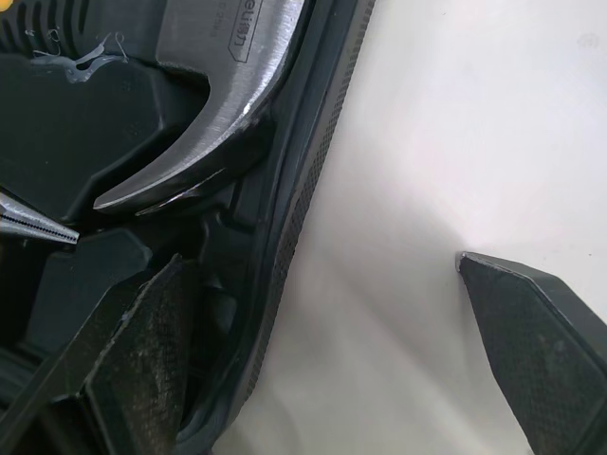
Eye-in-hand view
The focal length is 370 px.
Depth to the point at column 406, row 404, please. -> 9.9 cm
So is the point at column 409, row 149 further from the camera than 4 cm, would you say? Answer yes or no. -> yes
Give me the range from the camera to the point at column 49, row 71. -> 10.1 cm
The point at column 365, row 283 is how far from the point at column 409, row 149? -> 3.9 cm
